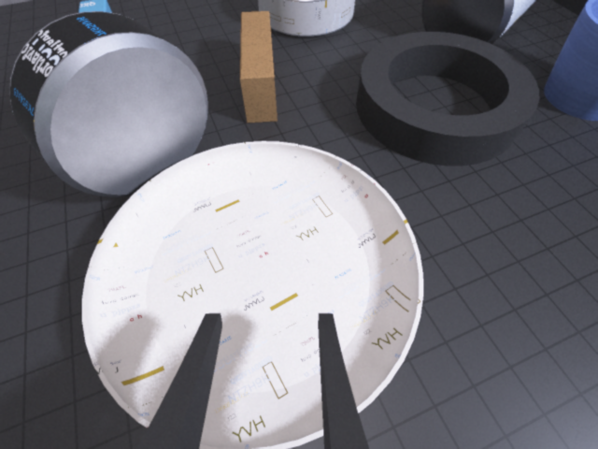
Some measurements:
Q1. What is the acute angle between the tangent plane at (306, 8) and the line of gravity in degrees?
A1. 0°

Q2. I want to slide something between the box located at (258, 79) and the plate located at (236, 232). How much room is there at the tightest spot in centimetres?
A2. 3.8 cm

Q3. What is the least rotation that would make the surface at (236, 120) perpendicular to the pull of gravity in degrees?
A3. 0°

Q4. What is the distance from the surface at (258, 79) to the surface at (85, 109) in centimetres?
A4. 9.9 cm

